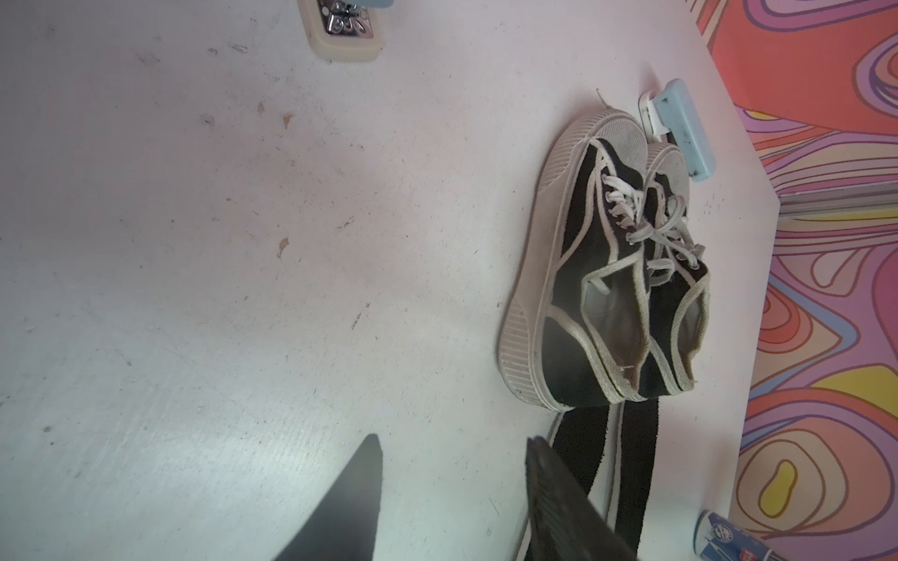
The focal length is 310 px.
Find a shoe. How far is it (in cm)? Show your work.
Position in the image: (575, 326)
Opposite edges: (571, 407), (579, 118)
Apparent size = √((579 - 571)² + (407 - 118)²) = 289 px
Physical size ≈ 21.4 cm
Distance from the camera = focal length · physical size / apparent size = 310 · 21.4 / 289 = 23.0 cm
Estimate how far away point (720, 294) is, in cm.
48.4
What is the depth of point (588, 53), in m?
0.297
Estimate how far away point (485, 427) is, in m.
0.246
